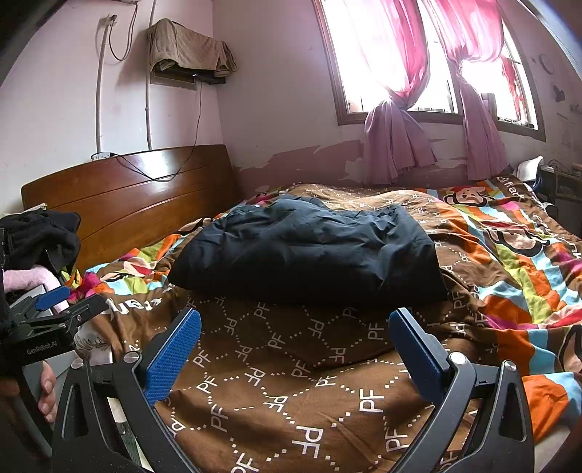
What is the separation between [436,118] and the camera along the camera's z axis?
1.075m

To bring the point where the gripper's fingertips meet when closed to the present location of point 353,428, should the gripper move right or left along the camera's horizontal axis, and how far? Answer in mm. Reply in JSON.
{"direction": "right", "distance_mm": 55}

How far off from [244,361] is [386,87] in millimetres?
1569

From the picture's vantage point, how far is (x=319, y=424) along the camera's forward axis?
0.538 ft

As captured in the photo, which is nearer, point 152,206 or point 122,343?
point 122,343

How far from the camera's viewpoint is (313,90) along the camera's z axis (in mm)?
1289

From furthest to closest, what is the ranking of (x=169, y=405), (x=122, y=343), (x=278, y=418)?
(x=122, y=343) → (x=169, y=405) → (x=278, y=418)

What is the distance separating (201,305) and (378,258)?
356 millimetres

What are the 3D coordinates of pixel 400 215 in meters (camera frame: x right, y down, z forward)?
(0.231, -0.063, 0.446)

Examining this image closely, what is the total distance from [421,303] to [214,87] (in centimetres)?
203.5

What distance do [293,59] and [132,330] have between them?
1.801 meters

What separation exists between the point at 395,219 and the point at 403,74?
50.14 inches

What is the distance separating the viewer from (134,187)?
0.868 meters

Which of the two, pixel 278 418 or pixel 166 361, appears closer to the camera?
pixel 166 361

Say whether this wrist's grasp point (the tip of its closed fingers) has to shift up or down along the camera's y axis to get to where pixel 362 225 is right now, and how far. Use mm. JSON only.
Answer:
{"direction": "up", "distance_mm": 73}

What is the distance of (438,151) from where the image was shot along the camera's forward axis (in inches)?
45.01

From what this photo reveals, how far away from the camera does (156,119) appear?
3.373 feet

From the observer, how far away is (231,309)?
0.406 meters

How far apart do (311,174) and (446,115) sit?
1.084 meters

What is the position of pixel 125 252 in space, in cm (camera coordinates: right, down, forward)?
(-77.1, 3.6, 80.0)

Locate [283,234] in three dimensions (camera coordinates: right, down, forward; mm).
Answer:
(-20, -18, 400)

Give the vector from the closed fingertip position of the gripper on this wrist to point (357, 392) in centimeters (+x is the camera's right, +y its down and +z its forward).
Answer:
(6.5, 11.7, 5.9)

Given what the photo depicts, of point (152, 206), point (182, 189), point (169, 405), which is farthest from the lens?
point (182, 189)

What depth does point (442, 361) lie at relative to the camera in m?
0.063

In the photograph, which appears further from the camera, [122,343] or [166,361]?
[122,343]

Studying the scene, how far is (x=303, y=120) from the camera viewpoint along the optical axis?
1403 millimetres

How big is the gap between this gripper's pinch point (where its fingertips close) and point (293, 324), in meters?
0.263
